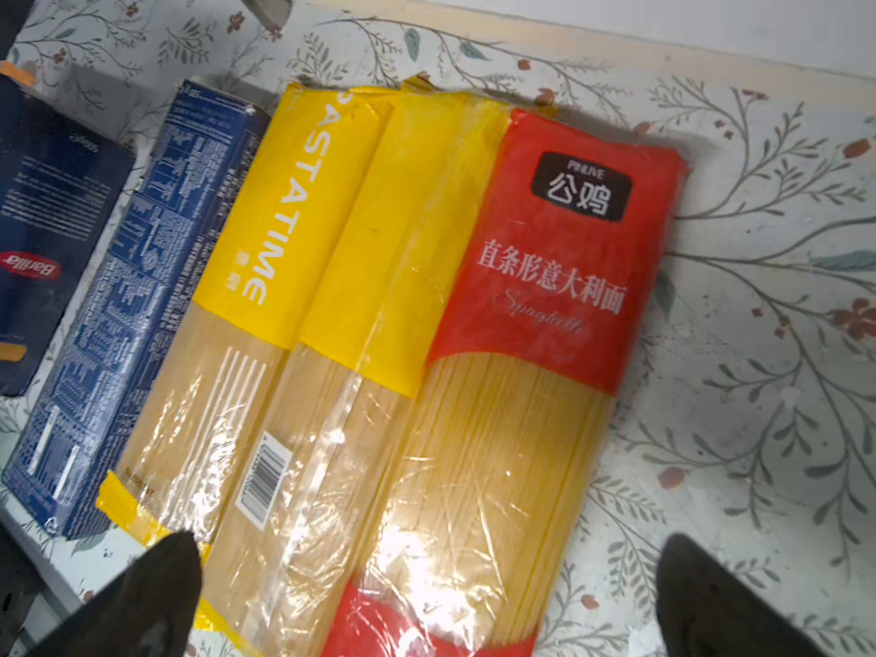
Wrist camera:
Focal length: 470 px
<question>Is the long yellow bag @ (306, 491) hovering to the left of the claw?
Options: No | Yes</question>
<answer>Yes</answer>
<question>In image coordinates, must the wrapper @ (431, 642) move up or down to reach the long yellow bag @ (306, 491)?
Options: down | up</question>
<answer>up</answer>
